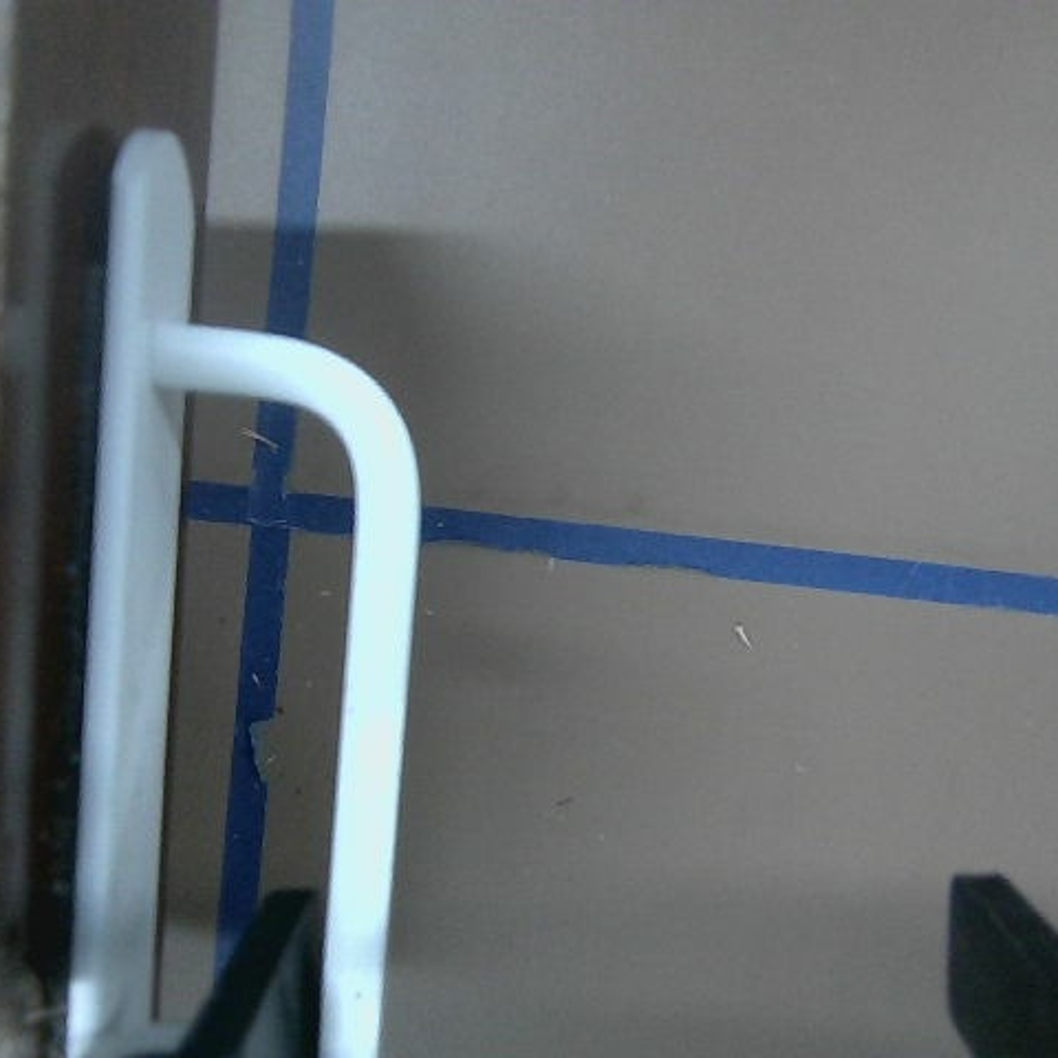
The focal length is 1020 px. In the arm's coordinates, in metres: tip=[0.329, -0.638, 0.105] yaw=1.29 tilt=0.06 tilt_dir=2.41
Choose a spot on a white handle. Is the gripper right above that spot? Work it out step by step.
White handle: pixel (378, 664)
Going straight down, the gripper lands at: (593, 737)
Offset right in the image ≈ -0.038 m
Offset up in the image ≈ 0.039 m
Image right, in the arm's axes = (cos(yaw), sin(yaw)) = (cos(1.29), sin(1.29)) = (0.277, 0.961)
Image up, in the arm's axes = (-sin(yaw), cos(yaw)) = (-0.961, 0.277)
Move = offset right * image right + offset up * image up = -0.038 * (0.277, 0.961) + 0.039 * (-0.961, 0.277) = (-0.048, -0.026) m
Target = tip + move = (0.329, -0.638) + (-0.048, -0.026) = (0.281, -0.664) m
Length of the move = sqrt((-0.048)^2 + (-0.026)^2) = 0.055 m
Lined up (within 0.02 m)? 0.055 >= 0.02, so no
